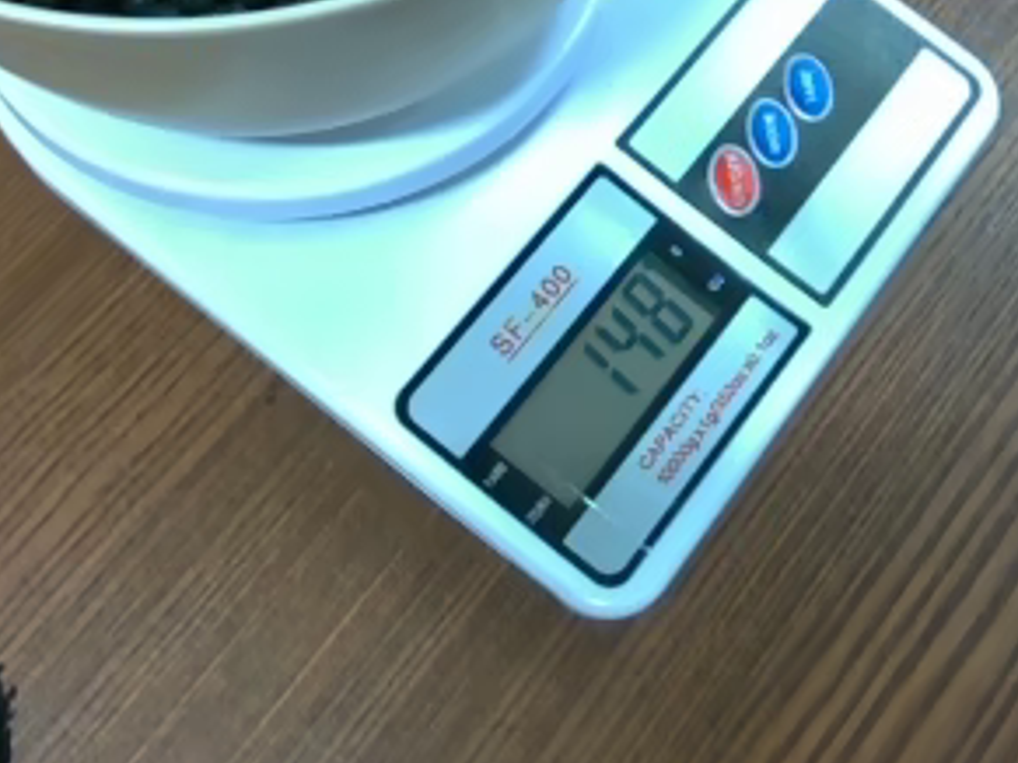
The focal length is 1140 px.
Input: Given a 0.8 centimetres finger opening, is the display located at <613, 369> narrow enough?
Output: Nope
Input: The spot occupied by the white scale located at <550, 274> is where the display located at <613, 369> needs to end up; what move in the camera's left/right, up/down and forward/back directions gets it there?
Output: Left: 1.3 centimetres, up: 1.9 centimetres, forward: 0.3 centimetres
